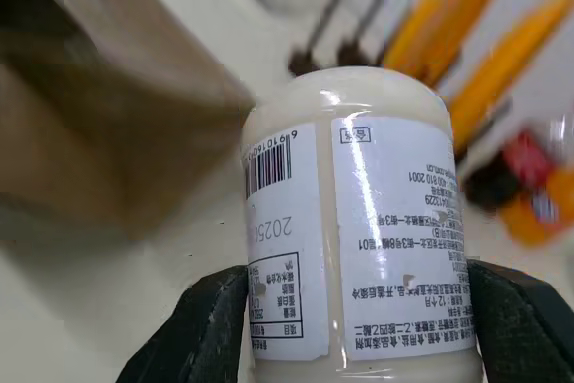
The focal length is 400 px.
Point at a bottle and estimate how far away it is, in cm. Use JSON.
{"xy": [367, 374], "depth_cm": 7.5}
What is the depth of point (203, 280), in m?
0.09
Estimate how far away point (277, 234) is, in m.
0.09
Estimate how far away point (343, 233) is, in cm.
8.2
